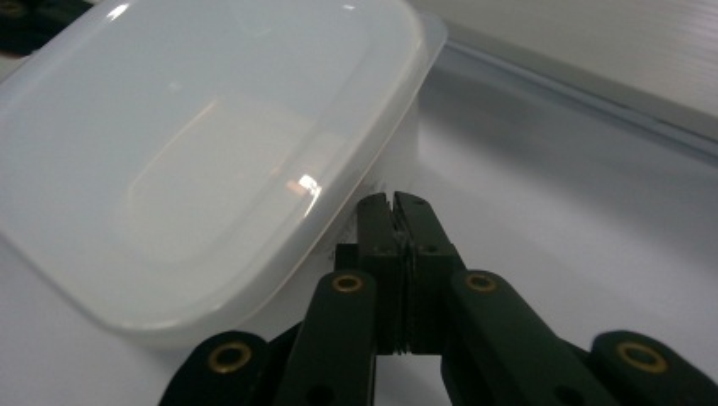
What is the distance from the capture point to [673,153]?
136mm

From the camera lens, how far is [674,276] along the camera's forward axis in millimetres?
117

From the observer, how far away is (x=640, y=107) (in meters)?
0.136

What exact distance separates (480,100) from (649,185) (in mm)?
72

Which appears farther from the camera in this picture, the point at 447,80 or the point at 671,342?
the point at 447,80

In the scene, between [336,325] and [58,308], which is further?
[58,308]

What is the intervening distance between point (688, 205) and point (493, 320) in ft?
0.375

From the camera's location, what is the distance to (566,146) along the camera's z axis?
0.477 ft

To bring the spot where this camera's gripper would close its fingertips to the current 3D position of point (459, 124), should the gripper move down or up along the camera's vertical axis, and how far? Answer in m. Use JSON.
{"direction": "up", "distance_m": 0.041}

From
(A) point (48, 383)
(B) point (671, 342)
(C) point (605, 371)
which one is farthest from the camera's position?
(A) point (48, 383)

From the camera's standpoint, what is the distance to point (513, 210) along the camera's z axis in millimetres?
138

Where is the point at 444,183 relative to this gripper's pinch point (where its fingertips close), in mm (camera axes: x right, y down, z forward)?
(26, -14, 36)

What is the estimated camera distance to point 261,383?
52 millimetres

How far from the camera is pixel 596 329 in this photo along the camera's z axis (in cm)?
11.5

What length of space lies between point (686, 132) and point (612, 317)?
7.4 cm

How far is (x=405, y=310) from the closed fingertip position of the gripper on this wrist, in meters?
0.036

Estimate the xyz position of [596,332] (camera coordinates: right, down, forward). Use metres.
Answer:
(0.075, 0.041, 0.115)

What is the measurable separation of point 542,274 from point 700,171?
0.070m

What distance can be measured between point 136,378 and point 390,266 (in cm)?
11.5

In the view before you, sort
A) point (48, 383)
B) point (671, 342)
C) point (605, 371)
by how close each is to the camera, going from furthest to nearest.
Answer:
point (48, 383), point (671, 342), point (605, 371)

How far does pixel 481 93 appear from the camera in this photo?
6.49 inches

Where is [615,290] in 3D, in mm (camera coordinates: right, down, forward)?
(84, 29, 119)

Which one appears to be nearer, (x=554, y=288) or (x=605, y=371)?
(x=605, y=371)

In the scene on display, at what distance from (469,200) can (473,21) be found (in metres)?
0.084

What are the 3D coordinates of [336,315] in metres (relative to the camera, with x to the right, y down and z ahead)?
(-0.004, 0.020, 0.064)

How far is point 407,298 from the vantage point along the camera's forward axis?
3.15 inches

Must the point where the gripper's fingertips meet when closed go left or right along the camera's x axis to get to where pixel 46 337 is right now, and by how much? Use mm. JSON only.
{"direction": "left", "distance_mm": 135}
